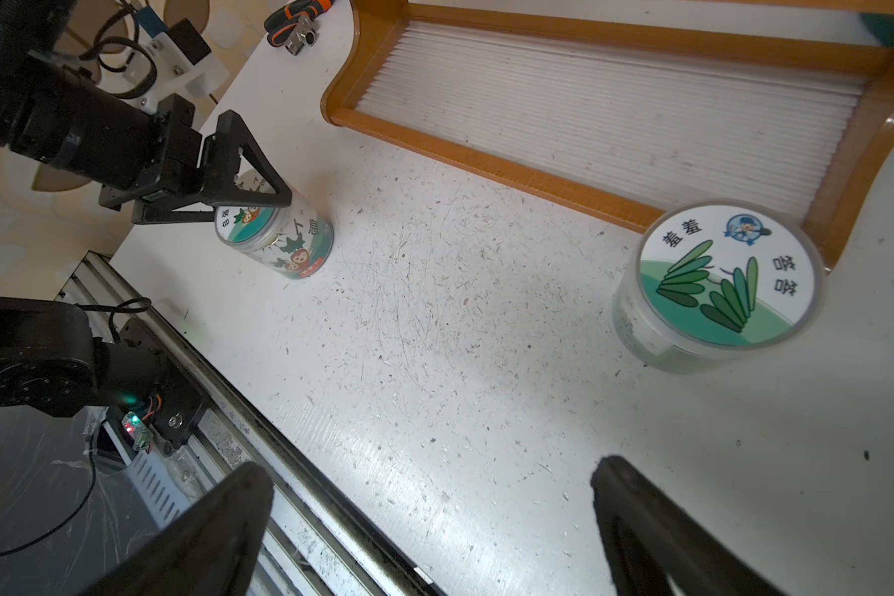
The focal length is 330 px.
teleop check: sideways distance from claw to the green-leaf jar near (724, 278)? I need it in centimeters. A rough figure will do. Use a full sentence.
Seen from the wrist camera, the green-leaf jar near (724, 278) is offset from the fingertips by 16 centimeters right.
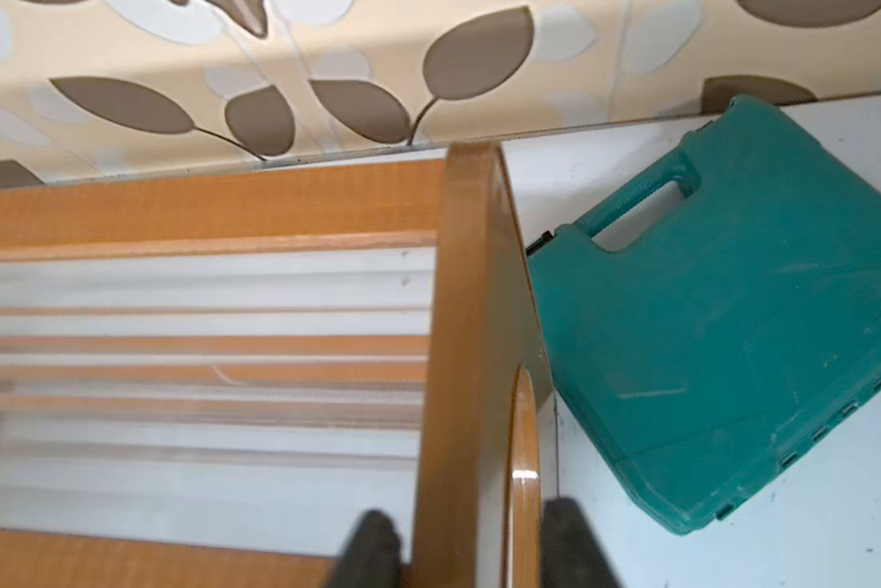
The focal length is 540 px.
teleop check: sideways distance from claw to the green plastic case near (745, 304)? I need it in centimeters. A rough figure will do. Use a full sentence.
Seen from the wrist camera, the green plastic case near (745, 304) is offset from the fingertips by 18 centimeters right.
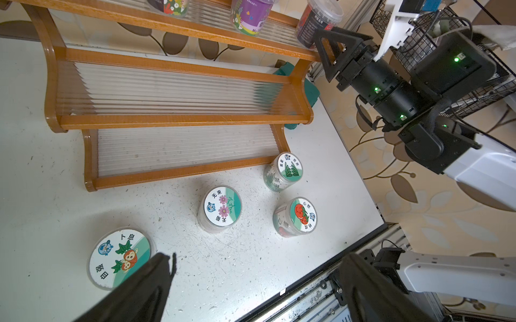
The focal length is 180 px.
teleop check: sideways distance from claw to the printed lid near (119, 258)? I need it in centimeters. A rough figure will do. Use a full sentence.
Seen from the wrist camera, the printed lid near (119, 258) is offset from the fingertips by 21 centimeters left.
